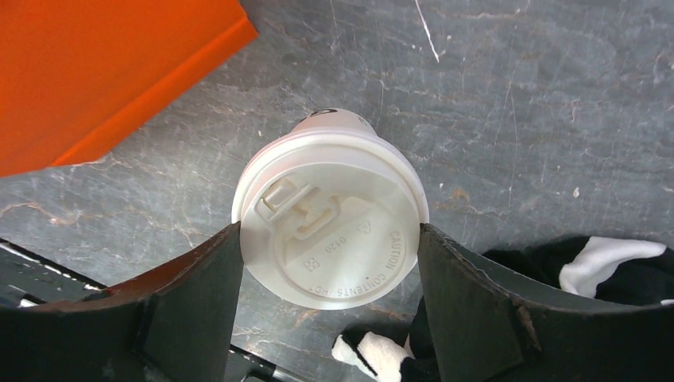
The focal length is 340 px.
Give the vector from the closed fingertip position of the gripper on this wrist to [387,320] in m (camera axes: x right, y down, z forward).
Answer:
(0.059, 0.125, 0.230)

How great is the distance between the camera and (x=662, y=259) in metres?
0.345

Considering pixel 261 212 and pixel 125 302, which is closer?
pixel 125 302

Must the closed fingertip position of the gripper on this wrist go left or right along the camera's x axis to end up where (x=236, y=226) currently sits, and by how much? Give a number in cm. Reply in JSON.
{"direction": "left", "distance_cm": 3.7}

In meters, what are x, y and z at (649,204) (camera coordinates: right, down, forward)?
(0.333, 0.013, 0.361)

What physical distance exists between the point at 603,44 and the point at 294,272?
0.375 m

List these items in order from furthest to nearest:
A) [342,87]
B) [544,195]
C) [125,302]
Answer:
[544,195] > [342,87] > [125,302]

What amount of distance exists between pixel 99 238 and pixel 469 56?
0.417 metres

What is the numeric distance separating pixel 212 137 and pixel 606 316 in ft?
1.120

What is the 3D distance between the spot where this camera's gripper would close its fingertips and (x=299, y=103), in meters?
0.215

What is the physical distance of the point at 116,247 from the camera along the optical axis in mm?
359

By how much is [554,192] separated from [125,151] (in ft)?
1.445

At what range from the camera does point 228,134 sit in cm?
33.9

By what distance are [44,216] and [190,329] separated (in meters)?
0.372

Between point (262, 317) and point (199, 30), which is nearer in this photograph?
point (199, 30)

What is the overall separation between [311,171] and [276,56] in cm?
23.3

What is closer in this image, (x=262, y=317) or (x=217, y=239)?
(x=217, y=239)

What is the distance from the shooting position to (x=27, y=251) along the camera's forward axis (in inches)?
14.10

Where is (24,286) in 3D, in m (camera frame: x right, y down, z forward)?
(-0.332, 0.100, 0.364)

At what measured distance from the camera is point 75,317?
5.0 cm

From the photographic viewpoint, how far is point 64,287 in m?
0.366

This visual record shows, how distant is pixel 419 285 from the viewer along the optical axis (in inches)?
14.66

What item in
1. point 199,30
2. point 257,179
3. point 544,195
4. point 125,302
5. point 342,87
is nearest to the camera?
point 125,302

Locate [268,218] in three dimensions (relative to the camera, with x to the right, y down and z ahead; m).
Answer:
(-0.027, 0.011, 0.139)

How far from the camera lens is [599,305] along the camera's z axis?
0.206 feet

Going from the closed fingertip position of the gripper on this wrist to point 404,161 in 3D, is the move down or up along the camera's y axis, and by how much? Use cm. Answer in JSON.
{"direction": "up", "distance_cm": 3.0}

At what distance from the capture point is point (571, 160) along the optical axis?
350 millimetres
